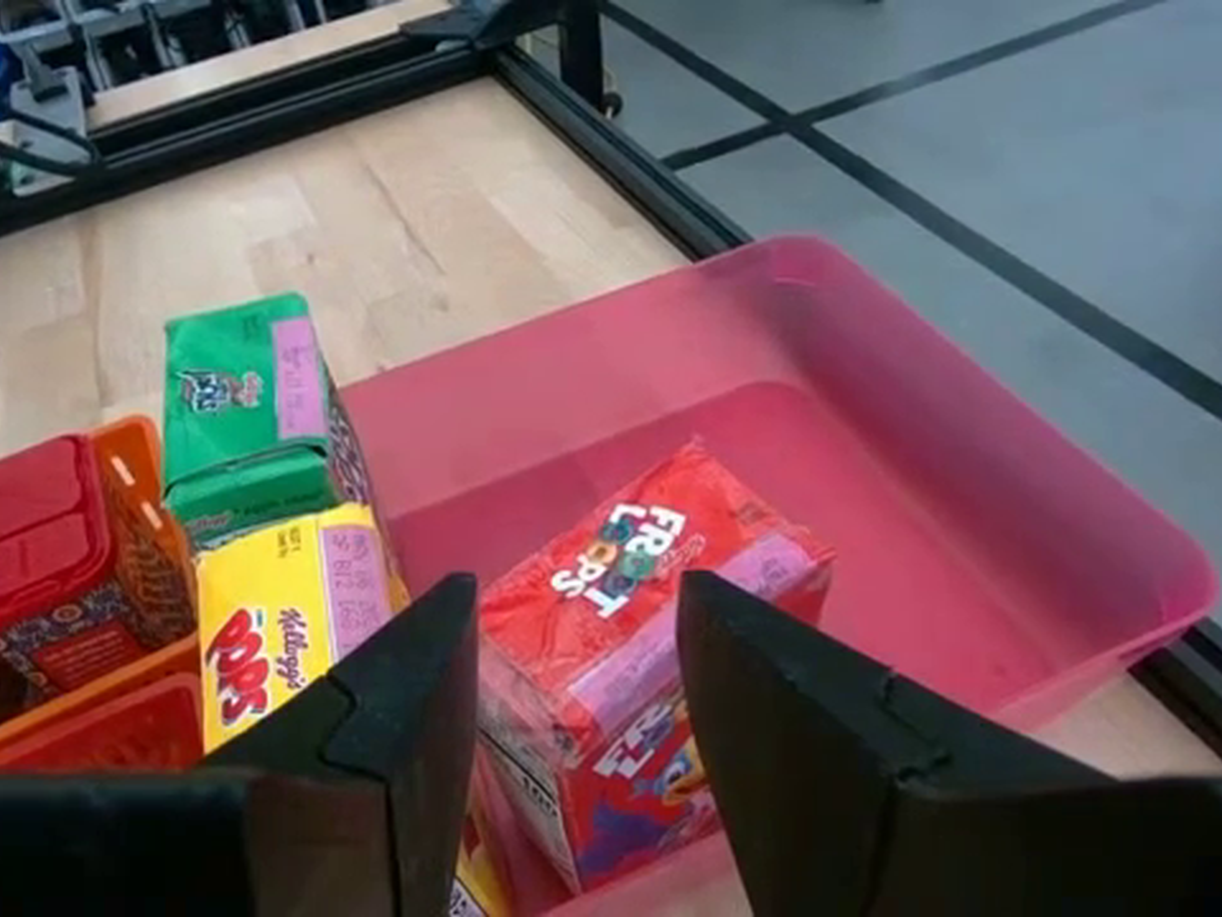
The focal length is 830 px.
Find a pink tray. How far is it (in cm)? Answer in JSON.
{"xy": [999, 485], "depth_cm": 26.7}
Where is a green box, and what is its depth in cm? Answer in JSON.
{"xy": [250, 383], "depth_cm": 21.7}
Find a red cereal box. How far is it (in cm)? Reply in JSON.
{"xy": [655, 599], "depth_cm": 15.4}
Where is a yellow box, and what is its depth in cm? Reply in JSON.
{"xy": [288, 635], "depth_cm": 15.6}
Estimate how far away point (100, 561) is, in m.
0.235
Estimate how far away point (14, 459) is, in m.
0.264
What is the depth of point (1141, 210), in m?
1.607
